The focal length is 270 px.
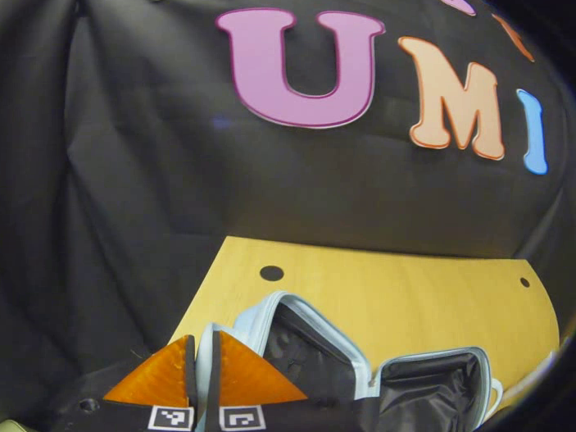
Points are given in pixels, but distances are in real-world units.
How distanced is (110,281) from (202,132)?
0.525 metres

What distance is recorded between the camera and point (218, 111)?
0.510m

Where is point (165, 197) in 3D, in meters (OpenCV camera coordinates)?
(-0.311, -0.058, 0.615)

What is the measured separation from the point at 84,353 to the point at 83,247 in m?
0.386

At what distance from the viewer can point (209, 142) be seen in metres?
0.548

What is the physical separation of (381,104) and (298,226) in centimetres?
39.0

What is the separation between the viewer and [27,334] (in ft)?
1.046

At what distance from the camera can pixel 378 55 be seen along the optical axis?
1.403 ft

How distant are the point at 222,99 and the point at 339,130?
10.07 inches

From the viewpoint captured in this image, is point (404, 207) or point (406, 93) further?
point (404, 207)

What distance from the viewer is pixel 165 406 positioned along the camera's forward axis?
6.0 cm

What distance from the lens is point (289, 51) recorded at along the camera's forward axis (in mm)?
434

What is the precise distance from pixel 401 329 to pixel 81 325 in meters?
0.790

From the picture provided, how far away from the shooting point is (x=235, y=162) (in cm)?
57.7

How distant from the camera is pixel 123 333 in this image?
0.610 m

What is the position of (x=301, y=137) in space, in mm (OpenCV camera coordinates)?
(36, -188, 540)

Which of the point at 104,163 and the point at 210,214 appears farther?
the point at 210,214

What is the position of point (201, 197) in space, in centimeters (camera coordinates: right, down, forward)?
(-21.5, -5.3, 63.3)

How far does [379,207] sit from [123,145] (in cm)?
64.9

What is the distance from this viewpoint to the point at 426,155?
544 mm
